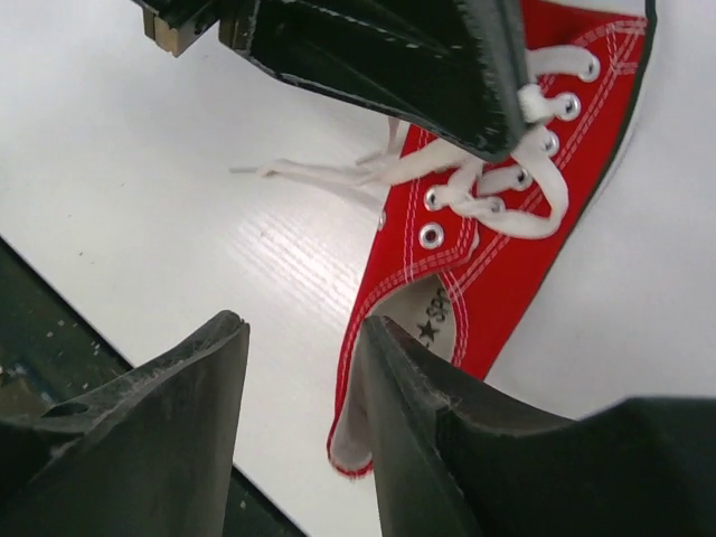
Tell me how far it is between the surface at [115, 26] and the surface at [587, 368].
Around 341 millimetres, point to point.
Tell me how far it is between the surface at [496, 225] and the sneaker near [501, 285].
Around 25 millimetres, point to point.
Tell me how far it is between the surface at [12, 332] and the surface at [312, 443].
Around 248 millimetres, point to point.
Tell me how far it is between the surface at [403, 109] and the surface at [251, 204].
Around 159 millimetres, point to point.
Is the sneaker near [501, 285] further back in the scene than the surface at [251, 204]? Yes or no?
no
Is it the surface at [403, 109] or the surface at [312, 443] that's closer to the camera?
Looks like the surface at [403, 109].
